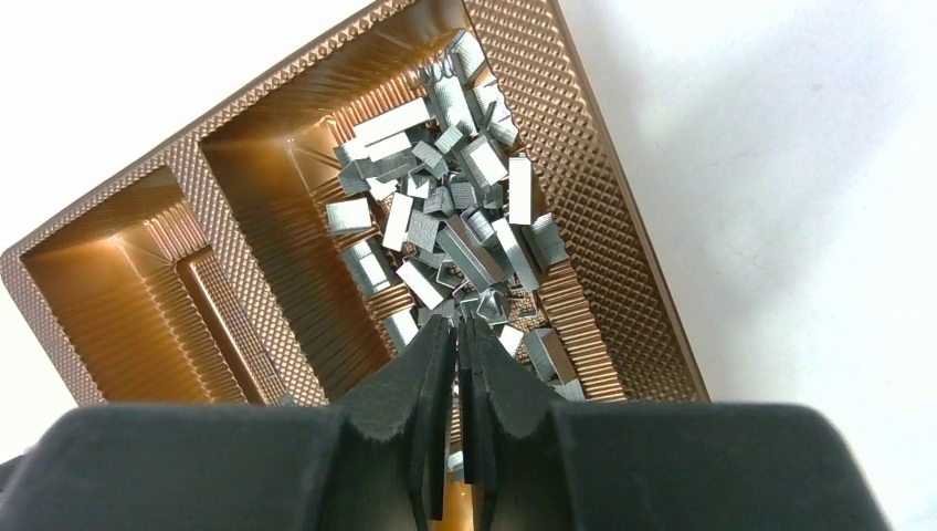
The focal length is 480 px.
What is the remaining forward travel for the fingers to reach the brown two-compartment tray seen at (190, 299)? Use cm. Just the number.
5.6

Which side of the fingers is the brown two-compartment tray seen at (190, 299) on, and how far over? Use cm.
13.2 left

